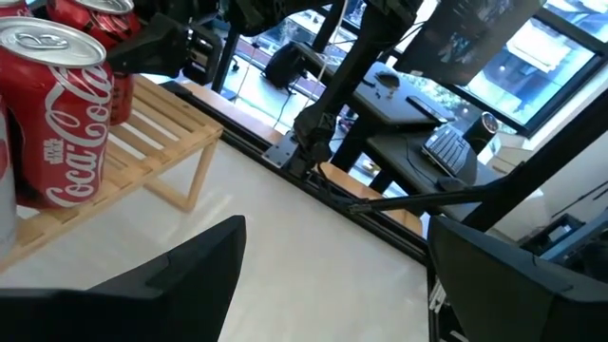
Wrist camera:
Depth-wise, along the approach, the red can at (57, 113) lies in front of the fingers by 8.5 cm.
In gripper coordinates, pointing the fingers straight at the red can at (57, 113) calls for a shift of 15.8 cm to the left and 2.7 cm up.
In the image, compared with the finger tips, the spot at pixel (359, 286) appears lower.
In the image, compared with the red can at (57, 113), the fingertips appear lower.
